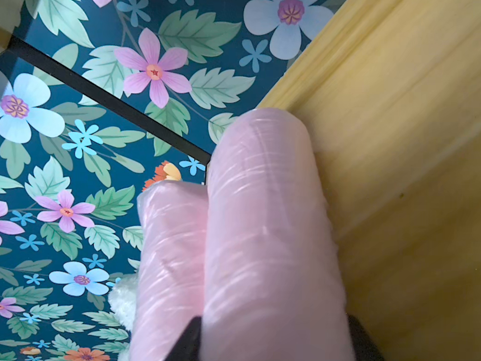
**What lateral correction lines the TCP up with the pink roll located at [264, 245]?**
Left by 0.5 centimetres

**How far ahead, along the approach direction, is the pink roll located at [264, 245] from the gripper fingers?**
0.7 centimetres

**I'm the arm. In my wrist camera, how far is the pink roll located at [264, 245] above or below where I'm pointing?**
Up by 2.6 centimetres

